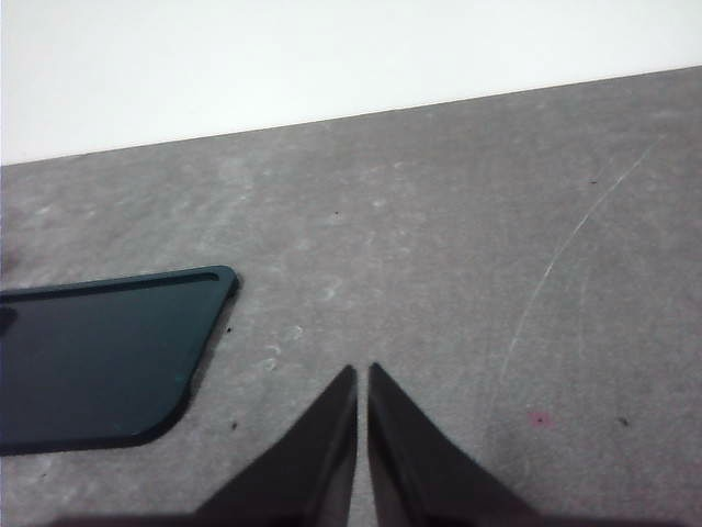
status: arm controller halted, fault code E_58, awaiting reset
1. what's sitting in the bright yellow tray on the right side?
There's no bright yellow tray on the right; the only tray in view is a dark one on the left.
2. how far is the spot at pixel <170, 102> from the dark tray at pixel <100, 356> in real life
From the dark tray at pixel <100, 356> to the spot at pixel <170, 102> it is 0.477 m.
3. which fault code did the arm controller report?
Fault code E_58
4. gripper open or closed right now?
It's closed or very nearly so, with just a thin gap between the fingers.
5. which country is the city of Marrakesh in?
Marrakesh is in Morocco.
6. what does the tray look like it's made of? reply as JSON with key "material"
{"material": "plastic"}
7. Depth reading at the spot at pixel <556, 387>?
The estimated depth of the spot at pixel <556, 387> from the camera is 0.253 m.
